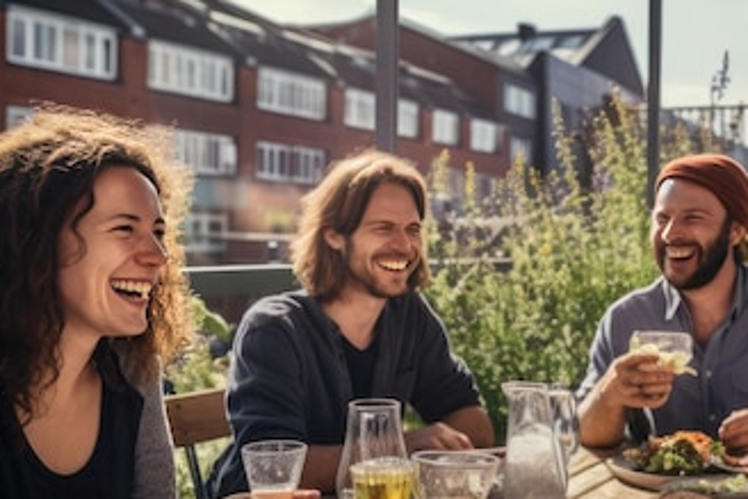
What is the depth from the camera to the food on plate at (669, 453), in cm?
233.0
